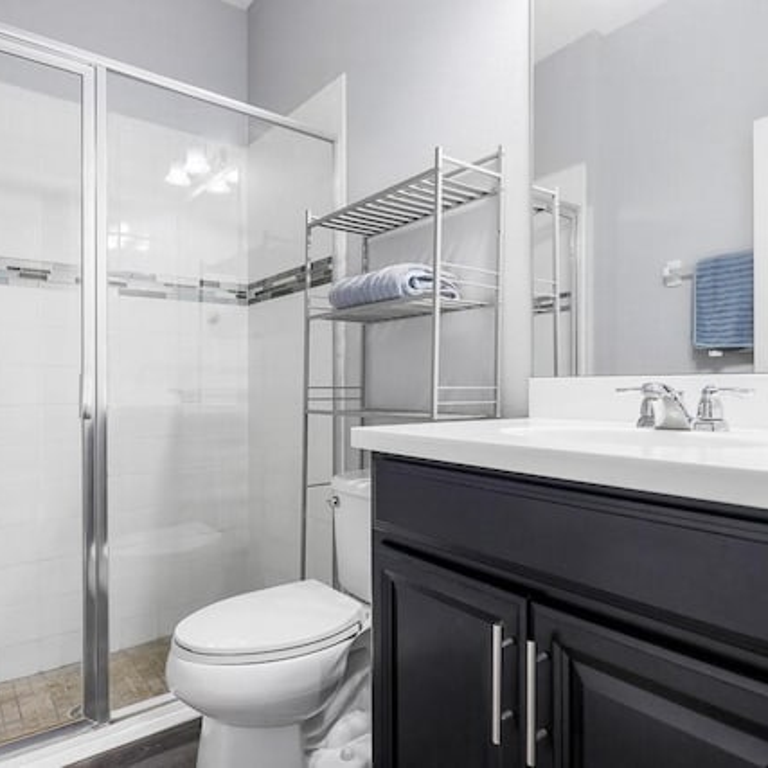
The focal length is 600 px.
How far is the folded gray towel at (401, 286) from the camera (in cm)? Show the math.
Endpoints: (328, 292), (456, 281)
True span ~ 31.7 cm
Apparent span = sqrt((456 - 328)**2 + (292 - 281)**2) = 128 px
Depth = focal length * true span / apparent span = 600 * 31.7 / 128 = 148.6 cm
